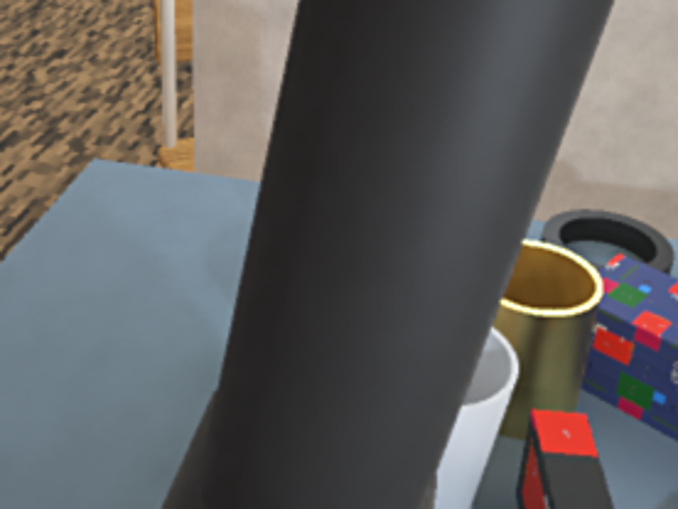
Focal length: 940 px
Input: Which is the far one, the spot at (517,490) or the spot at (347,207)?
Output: spot at (517,490)
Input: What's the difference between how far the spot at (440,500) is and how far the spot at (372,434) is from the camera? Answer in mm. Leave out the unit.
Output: 243
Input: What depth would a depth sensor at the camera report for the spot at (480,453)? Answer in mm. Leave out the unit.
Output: 530
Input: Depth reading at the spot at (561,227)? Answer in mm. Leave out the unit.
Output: 810
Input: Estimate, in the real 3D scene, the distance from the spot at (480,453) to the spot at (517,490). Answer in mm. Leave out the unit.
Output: 71
